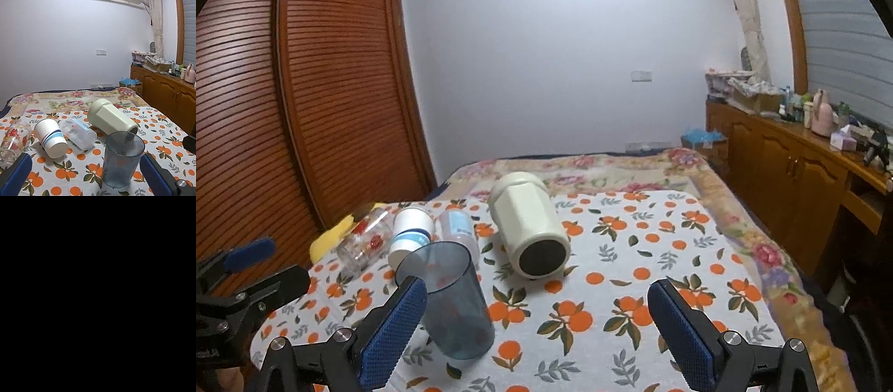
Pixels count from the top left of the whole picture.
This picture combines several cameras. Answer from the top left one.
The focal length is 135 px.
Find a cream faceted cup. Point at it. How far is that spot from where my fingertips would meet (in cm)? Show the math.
Where the fingertips would meet: pixel (86, 151), depth ≈ 13.1 cm
Cream faceted cup: pixel (110, 119), depth ≈ 34.8 cm
Ahead = object depth - fingertip depth = 34.8 - 13.1 = 21.7 cm
Right of the fingertips ≈ 6.4 cm
Down from the fingertips ≈ -2.8 cm
Straight-line distance = √(ahead² + right² + down²) = √(21.7² + 6.4² + (-2.8)²) = 22.8 cm
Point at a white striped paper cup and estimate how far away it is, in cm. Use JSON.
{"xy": [51, 137], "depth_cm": 29.2}
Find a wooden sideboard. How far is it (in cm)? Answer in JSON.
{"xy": [175, 95], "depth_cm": 138.8}
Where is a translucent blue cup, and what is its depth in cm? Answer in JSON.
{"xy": [120, 160], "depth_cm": 19.5}
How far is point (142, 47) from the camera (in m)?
2.212
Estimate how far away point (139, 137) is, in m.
0.225
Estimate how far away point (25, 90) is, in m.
2.146
